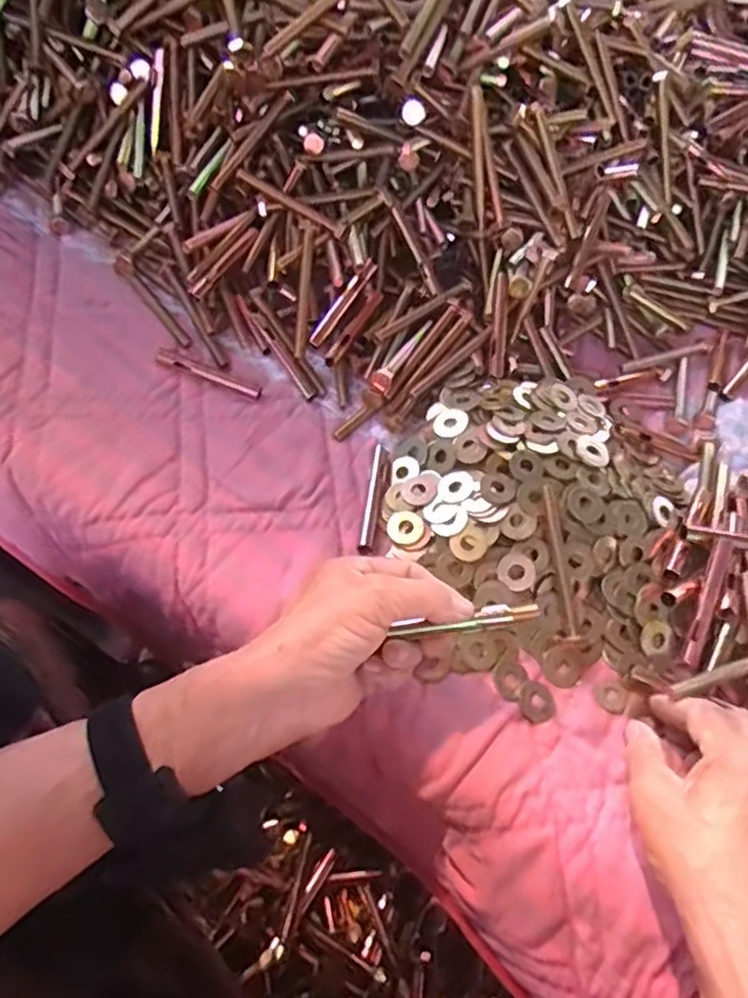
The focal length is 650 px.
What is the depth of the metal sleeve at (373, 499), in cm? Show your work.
Edges: (383, 446), (364, 555)
Actual size: about 7.8 cm
Apparent size = sqrt((383 - 364)^2 + (555 - 446)^2) = 111 px
Depth = focal length * actual size / apparent size = 650 * 7.8 / 111 = 45.7 cm
